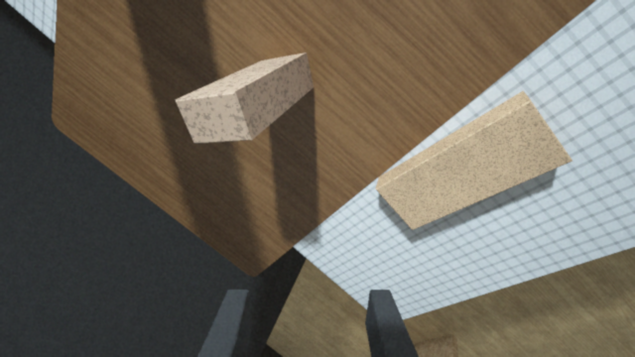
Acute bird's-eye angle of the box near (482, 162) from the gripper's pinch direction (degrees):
47
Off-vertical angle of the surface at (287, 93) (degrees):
0
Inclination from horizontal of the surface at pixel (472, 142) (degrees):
1
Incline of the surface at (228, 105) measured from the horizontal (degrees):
0
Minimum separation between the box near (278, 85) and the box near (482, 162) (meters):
0.091
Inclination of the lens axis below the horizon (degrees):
52
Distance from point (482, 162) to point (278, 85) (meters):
0.142
